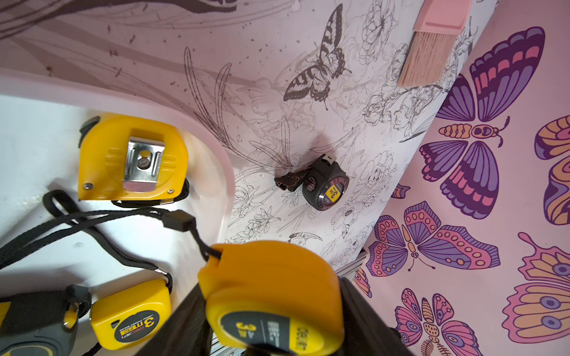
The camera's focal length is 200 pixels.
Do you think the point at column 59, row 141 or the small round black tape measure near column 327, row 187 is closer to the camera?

I'd say the point at column 59, row 141.

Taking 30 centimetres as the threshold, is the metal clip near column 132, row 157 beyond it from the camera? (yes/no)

No

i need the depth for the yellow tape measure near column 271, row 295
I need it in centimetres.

About 6.4 centimetres.

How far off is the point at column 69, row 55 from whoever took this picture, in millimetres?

Close to 106 millimetres.

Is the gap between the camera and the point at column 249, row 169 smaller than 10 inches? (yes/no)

Yes

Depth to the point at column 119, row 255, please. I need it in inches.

It's roughly 6.5 inches from the lens.

